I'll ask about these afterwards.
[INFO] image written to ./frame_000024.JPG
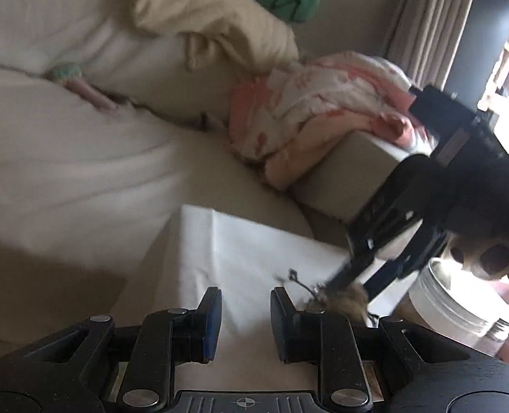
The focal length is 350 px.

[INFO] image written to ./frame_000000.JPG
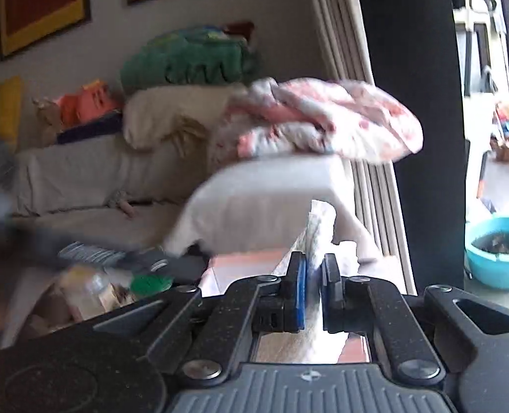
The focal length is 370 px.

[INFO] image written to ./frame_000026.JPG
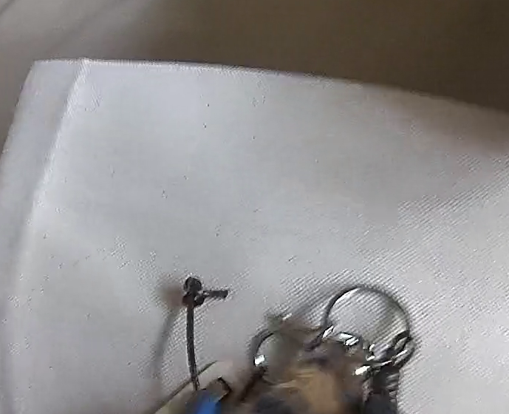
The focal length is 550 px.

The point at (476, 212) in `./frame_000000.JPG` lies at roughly 1.366 m from the camera.
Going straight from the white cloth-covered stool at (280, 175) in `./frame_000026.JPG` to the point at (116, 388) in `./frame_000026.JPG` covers 0.100 m.
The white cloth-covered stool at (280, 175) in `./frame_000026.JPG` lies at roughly 0.198 m from the camera.
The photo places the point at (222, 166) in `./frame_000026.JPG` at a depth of 0.203 m.
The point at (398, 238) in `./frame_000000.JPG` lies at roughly 0.958 m from the camera.
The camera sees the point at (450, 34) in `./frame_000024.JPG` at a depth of 0.780 m.
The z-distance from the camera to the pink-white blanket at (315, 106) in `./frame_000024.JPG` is 0.662 m.
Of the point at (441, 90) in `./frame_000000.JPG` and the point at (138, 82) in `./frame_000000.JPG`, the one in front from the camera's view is the point at (441, 90) in `./frame_000000.JPG`.
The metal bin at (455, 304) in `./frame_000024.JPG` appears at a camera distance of 0.203 m.
